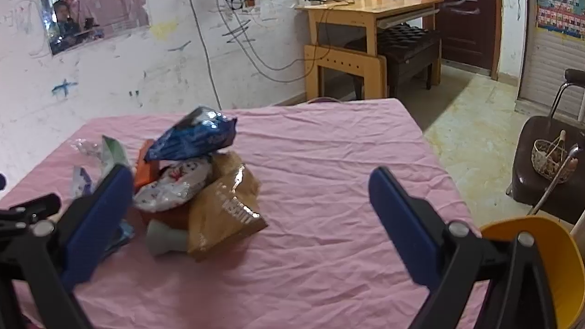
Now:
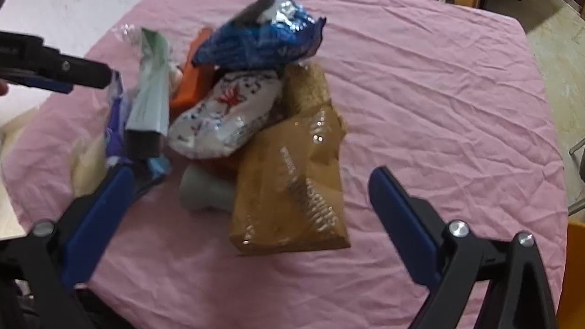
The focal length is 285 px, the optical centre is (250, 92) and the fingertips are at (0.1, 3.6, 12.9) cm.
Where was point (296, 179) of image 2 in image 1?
[227, 201]
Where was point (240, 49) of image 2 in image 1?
[180, 145]
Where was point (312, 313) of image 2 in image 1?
[263, 306]
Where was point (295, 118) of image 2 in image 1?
[222, 177]
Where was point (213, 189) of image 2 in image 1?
[171, 235]
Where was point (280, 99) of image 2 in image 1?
[211, 174]
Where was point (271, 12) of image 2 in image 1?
[201, 117]
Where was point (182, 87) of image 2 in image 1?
[138, 176]
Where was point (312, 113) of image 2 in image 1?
[232, 172]
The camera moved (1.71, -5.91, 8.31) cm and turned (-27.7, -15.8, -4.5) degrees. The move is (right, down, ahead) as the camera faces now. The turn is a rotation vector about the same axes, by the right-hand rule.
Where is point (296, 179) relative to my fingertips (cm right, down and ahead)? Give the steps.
Same point in image 1: (227, 201)
Lens distortion: small
Corrected for the turn = (227, 201) rotated by (27.7, 15.8, 4.5) degrees = (304, 59)
Shift in y = 59 - 179 = -120 px
Pixels from centre = 59 - 92 = -33 px
Depth = (focal length * move down - pixels from centre * move ahead) / shift = (285 * (-5.91) - (-33) * 8.31) / (-120) = (-1684.35 - (-274.23)) / (-120) = -1410.12 / (-120) = 11.8 cm
Right of the camera: about 2.0 cm
Down from the camera: about 3.8 cm
Offset = (right, down, depth) - fingertips = (2.0, 3.8, 11.8) - (0.1, 3.6, 12.9) = (1.9, 0.2, -1.1) cm
Between the fingers? yes
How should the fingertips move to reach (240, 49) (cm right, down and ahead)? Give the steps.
Same point in image 1: (180, 145)
Lens distortion: too large to triangulate
Depth: about 19.7 cm
Right of the camera = (x - centre x) * depth / focal length = (240 - 250) * 19.7 / 285 = -0.7 cm
Down from the camera = (y - centre y) * depth / focal length = (49 - 92) * 19.7 / 285 = -3.0 cm
Offset = (right, down, depth) - fingertips = (-0.7, -3.0, 19.7) - (0.1, 3.6, 12.9) = (-0.8, -6.6, 6.8) cm
Between the fingers? no
